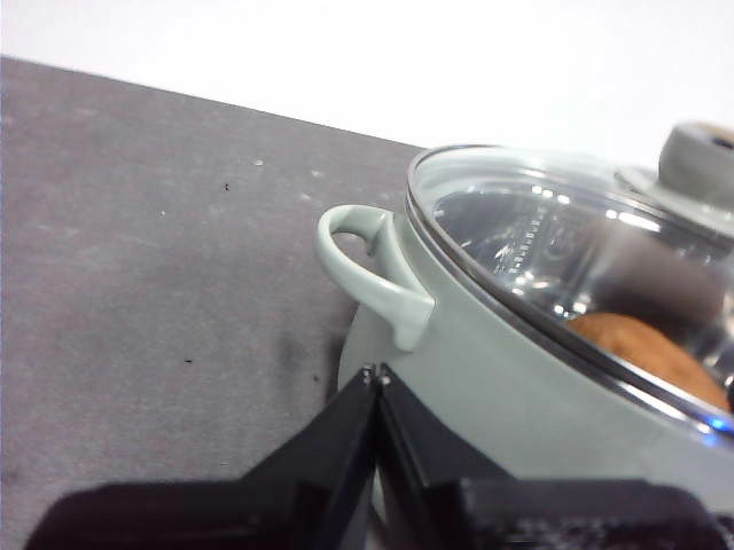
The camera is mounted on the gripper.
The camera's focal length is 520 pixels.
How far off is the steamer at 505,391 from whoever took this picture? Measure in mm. 168 mm
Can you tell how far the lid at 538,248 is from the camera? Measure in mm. 348 mm
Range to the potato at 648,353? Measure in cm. 25.9 cm
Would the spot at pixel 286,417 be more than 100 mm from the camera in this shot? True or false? true
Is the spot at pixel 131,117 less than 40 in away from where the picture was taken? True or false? true
